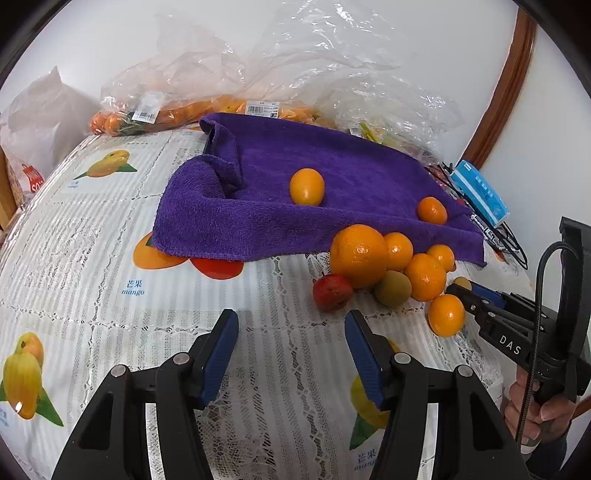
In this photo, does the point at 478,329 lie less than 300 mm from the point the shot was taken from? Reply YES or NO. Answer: YES
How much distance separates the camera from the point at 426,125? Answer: Roughly 286 mm from the viewpoint.
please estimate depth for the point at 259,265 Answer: About 155 mm.
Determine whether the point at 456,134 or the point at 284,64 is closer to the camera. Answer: The point at 284,64, I think.
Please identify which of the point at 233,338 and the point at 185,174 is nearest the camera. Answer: The point at 233,338, it seems.
